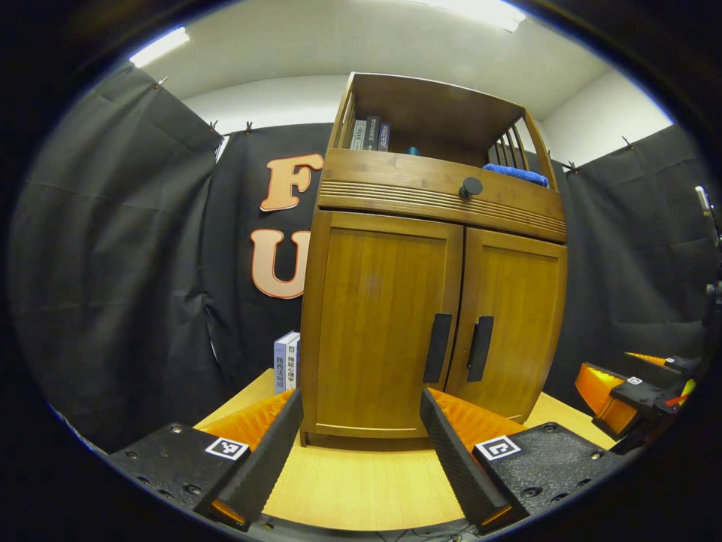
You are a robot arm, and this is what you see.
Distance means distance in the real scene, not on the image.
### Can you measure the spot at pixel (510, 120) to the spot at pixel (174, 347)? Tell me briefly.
Somewhere around 1616 mm.

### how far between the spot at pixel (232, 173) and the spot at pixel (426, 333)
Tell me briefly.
About 1187 mm.

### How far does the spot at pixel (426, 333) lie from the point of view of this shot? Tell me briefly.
Around 410 mm.

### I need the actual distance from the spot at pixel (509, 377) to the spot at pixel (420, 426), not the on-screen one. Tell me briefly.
Best guess: 229 mm.

